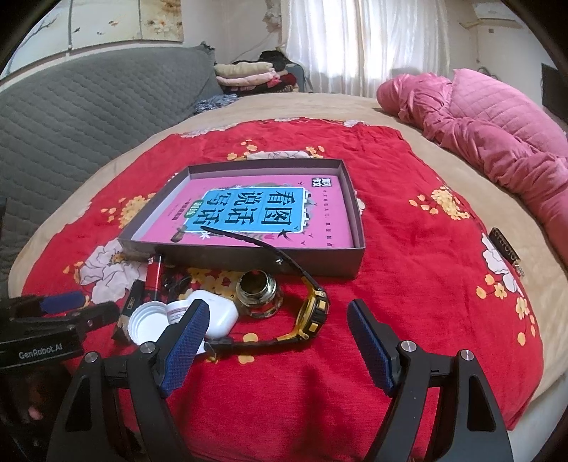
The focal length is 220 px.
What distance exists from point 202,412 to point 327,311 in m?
0.13

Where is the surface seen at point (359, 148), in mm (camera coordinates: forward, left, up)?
(467, -192, 230)

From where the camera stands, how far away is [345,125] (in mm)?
623

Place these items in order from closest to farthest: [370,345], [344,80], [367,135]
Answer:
[370,345] → [367,135] → [344,80]

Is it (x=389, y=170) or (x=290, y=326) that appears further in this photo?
(x=389, y=170)

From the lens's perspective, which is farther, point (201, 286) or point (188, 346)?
point (201, 286)

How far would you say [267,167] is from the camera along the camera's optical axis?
0.38m

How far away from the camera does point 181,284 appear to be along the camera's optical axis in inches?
8.65

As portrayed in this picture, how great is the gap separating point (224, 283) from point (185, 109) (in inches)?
53.81

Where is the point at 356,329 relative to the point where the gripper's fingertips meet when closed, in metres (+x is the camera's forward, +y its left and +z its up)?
(-0.031, -0.037, -0.006)

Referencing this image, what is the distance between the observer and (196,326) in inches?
3.76

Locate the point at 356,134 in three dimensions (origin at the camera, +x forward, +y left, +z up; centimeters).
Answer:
(53.4, -21.4, 30.5)

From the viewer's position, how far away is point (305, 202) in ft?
1.01

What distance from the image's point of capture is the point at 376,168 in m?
0.39

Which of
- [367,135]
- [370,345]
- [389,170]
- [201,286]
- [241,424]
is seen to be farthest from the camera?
[367,135]

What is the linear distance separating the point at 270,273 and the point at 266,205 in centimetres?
12.0

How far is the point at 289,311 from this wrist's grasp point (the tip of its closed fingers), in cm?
7.2

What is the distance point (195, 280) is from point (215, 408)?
0.14m

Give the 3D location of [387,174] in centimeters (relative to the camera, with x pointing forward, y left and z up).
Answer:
(37.2, -20.8, 13.4)

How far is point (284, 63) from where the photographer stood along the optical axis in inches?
73.51

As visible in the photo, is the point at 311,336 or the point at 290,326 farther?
the point at 290,326

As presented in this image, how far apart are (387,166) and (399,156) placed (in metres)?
0.09

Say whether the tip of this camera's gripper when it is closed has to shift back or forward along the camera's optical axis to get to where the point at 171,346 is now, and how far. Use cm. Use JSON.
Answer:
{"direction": "back", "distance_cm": 5.8}

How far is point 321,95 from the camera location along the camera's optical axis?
1292mm

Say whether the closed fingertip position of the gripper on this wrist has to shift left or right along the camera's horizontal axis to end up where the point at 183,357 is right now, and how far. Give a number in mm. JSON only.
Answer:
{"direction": "left", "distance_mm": 41}

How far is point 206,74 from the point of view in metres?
1.26

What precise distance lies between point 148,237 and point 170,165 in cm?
29.1
